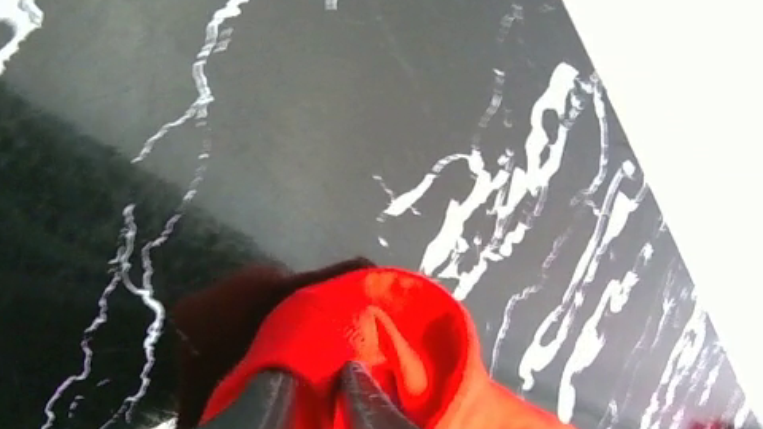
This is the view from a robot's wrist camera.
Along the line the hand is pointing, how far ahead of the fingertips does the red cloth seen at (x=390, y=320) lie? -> 1.7 cm
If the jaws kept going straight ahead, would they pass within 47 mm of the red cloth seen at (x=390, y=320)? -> yep
